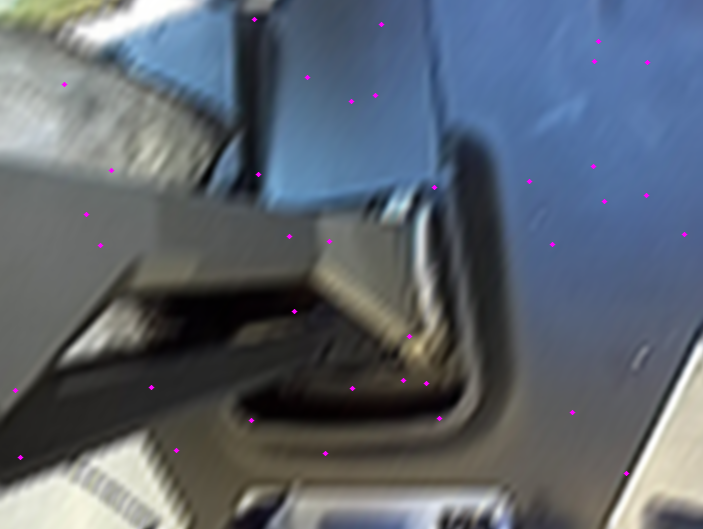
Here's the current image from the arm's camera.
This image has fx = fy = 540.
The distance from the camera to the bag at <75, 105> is 28 cm.
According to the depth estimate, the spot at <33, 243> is 14 cm from the camera.
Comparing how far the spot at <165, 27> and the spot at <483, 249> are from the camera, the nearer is the spot at <483, 249>.
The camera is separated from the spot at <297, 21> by 50 cm.
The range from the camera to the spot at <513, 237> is 37 cm.
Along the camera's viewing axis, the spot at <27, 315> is 14 cm out.
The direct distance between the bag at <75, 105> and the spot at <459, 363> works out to 27 cm.
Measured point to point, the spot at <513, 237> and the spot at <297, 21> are 29 cm apart.
